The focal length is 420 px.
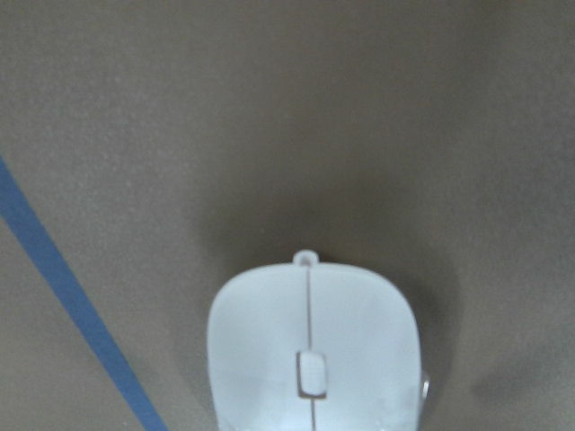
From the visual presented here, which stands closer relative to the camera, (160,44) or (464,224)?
(160,44)

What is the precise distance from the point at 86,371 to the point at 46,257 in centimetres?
5.6

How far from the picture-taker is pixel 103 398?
6.40 inches

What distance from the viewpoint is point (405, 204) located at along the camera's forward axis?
102 millimetres

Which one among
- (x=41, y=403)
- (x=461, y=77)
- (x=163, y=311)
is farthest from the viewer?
(x=41, y=403)

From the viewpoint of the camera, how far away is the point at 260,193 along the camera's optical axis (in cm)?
10.3

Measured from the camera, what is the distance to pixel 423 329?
0.128 metres

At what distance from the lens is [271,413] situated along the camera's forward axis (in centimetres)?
12.0

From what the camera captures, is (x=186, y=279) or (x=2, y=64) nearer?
(x=2, y=64)

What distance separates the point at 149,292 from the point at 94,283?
17 millimetres

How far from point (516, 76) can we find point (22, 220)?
0.410 feet

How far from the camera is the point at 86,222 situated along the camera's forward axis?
0.113 metres

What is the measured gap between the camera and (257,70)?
0.282ft

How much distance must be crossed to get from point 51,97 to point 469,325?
127 millimetres

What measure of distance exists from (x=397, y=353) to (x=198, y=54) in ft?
0.281

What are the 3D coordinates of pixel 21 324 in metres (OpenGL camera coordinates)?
(-0.090, -0.036, -0.140)

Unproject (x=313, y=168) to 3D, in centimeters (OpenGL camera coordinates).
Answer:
(0.6, 1.2, -9.8)

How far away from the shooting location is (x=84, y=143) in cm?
9.8

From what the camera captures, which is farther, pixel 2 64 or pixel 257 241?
pixel 257 241

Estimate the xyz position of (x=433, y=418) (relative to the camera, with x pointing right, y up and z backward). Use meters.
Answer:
(0.054, -0.075, -0.154)

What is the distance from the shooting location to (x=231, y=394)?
0.119m

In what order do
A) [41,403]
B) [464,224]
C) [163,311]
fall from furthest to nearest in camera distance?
[41,403], [163,311], [464,224]

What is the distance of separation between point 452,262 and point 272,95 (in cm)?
6.5
